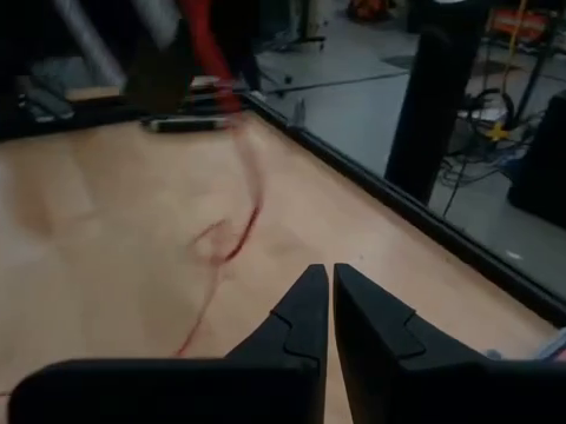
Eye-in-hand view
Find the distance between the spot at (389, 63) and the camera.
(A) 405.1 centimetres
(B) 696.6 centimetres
A
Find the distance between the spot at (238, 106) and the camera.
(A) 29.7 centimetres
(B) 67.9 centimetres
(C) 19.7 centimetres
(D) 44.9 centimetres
B
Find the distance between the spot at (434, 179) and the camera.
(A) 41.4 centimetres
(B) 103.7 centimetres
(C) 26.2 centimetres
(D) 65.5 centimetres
B
